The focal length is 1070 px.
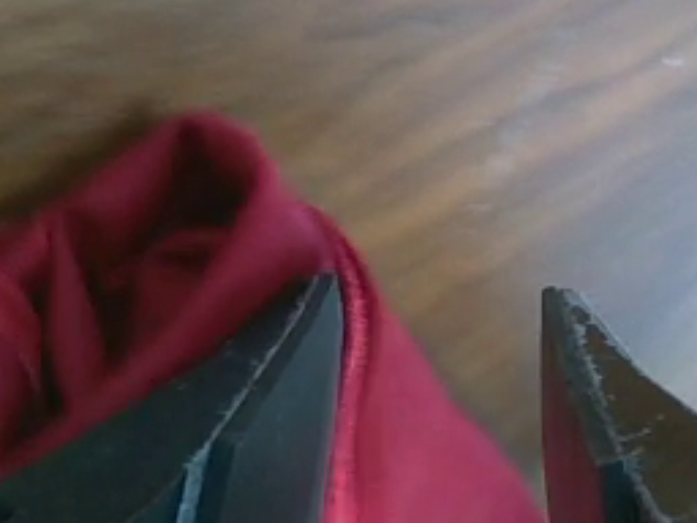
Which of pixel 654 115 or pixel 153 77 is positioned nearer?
pixel 153 77

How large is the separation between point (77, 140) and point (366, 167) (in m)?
0.06

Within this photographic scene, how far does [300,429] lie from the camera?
11.9 centimetres

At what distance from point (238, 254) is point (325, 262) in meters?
0.02

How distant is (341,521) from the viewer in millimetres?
176

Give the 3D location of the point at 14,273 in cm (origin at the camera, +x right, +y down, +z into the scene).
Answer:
(-3.8, 0.1, 12.9)

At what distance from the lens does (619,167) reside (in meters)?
0.24

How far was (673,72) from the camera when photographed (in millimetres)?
242

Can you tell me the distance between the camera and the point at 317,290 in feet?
0.46

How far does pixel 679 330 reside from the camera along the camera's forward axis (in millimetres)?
334

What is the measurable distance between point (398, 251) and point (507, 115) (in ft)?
0.11

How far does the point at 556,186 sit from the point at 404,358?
0.07 metres

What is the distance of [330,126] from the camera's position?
0.17 meters

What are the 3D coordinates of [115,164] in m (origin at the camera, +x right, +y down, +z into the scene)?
(-0.029, -0.012, 0.138)

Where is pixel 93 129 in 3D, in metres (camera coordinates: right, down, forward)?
(-0.031, -0.017, 0.135)

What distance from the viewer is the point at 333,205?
17.6 cm

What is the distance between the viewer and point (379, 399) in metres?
0.18

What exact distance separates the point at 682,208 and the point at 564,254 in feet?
0.20
